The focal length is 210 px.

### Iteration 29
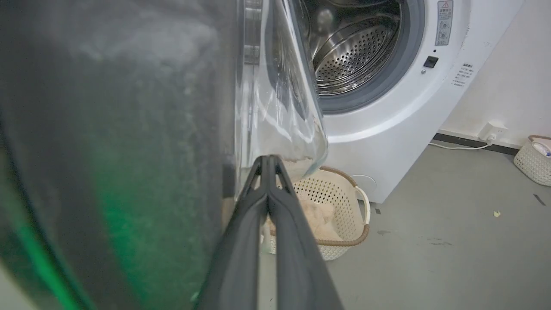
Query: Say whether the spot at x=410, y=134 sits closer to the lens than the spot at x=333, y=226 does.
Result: yes
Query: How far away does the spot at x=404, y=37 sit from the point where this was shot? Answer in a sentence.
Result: The estimated depth of the spot at x=404, y=37 from the camera is 423 mm.
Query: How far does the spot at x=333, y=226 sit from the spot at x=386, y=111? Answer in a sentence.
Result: In the real scene, the spot at x=386, y=111 and the spot at x=333, y=226 are separated by 360 mm, point to point.

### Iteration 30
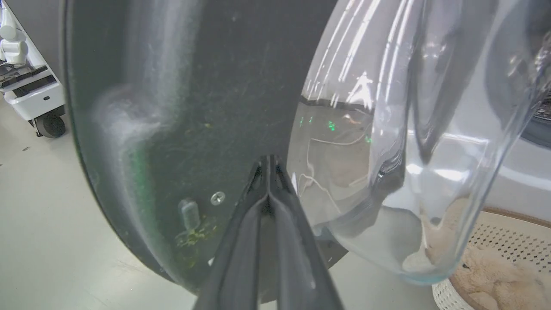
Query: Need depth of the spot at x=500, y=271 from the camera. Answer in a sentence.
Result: The camera sees the spot at x=500, y=271 at a depth of 369 mm.

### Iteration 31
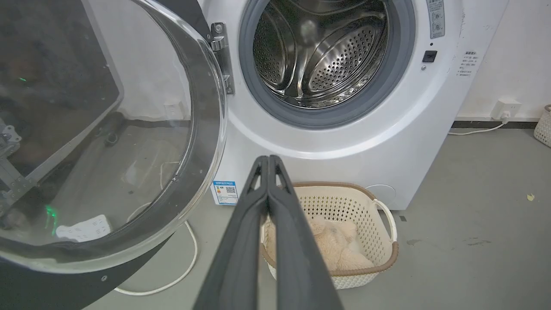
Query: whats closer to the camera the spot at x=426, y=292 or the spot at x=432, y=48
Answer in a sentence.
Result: For the spot at x=426, y=292 versus the spot at x=432, y=48, closer to the camera is the spot at x=432, y=48.
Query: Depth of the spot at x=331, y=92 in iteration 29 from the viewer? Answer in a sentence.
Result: The z-distance from the camera to the spot at x=331, y=92 in iteration 29 is 544 mm.
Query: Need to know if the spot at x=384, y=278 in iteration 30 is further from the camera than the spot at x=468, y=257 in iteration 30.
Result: yes
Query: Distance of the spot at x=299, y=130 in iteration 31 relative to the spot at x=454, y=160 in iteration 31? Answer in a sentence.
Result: The spot at x=299, y=130 in iteration 31 lies at a distance from the spot at x=454, y=160 in iteration 31 of about 775 mm.
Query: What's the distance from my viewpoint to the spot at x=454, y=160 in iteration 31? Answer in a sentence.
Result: The distance between the lens and the spot at x=454, y=160 in iteration 31 is 856 mm.
